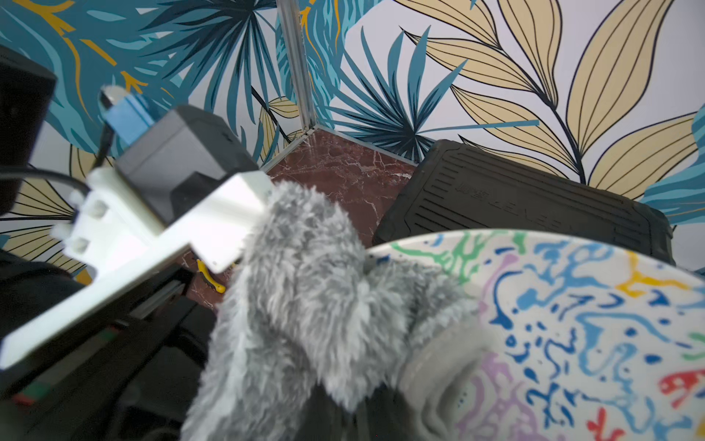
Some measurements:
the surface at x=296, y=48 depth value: 583 mm
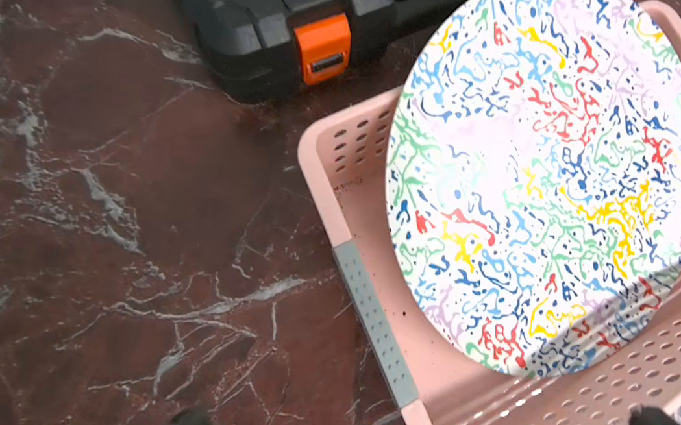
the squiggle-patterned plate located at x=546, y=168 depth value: 277 mm
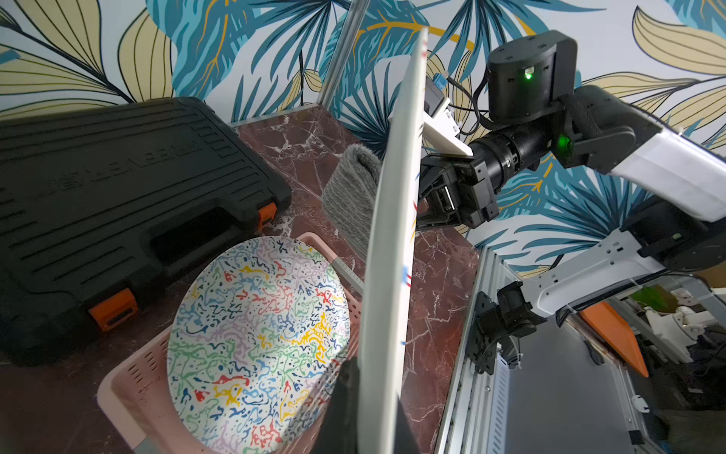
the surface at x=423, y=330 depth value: 544 mm
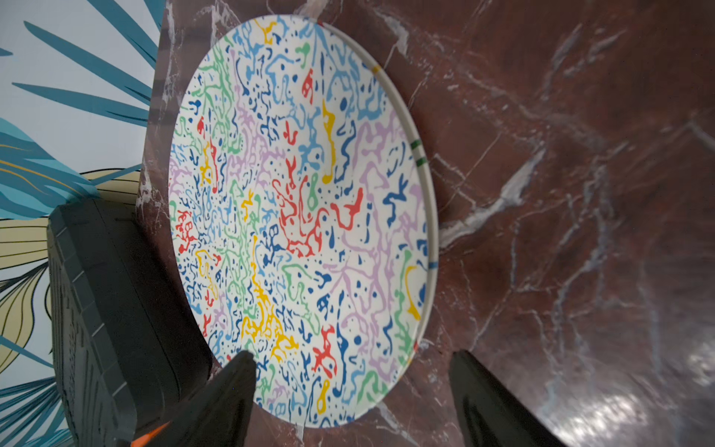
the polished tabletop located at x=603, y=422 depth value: 98 mm
